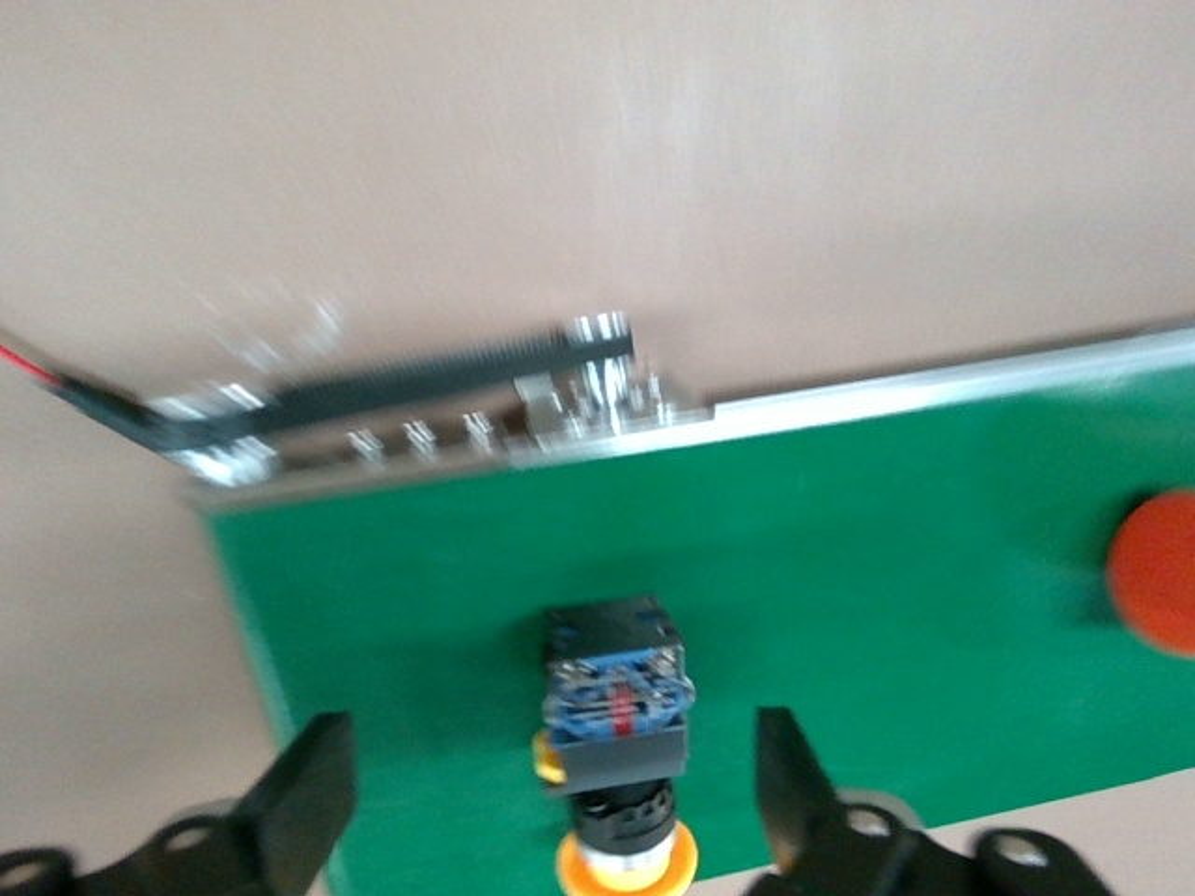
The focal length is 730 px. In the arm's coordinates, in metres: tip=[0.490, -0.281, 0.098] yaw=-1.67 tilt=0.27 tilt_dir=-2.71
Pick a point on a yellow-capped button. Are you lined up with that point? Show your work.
Yellow-capped button: at (617, 728)
Going straight down, the gripper lands at: (552, 685)
Error right in the image ≈ 0.015 m
Error up in the image ≈ -0.014 m
Image right, in the arm's axes = (cos(yaw), sin(yaw)) = (cos(-1.67), sin(-1.67)) = (-0.099, -0.995)
Image up, in the arm's axes = (-sin(yaw), cos(yaw)) = (0.995, -0.099)
Move = error right · image right + error up · image up = 0.015 · (-0.099, -0.995) + (-0.014) · (0.995, -0.099) = (-0.015, -0.014) m
Target = tip + move = (0.490, -0.281) + (-0.015, -0.014) = (0.475, -0.295) m
Distance to move = √((-0.015)² + (-0.014)²) = 0.021 m
Lined up (within 0.02 m)? 0.021 ≥ 0.02, so no
